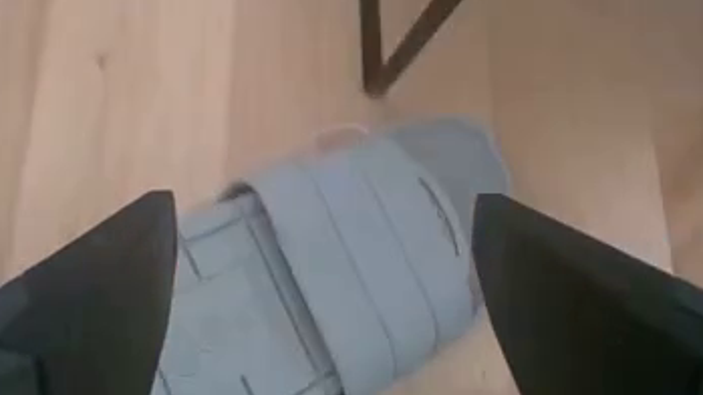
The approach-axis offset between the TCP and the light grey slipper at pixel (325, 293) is 4.4 inches.
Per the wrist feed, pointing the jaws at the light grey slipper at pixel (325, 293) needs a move down.
